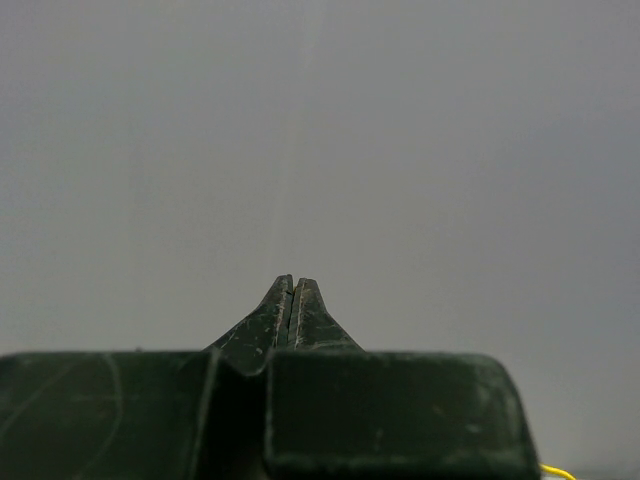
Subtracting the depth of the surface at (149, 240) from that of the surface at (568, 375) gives fifteen centimetres.
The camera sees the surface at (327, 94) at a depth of forty-four centimetres.
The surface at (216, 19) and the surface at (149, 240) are twenty-eight centimetres apart.
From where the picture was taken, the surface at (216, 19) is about forty-one centimetres away.
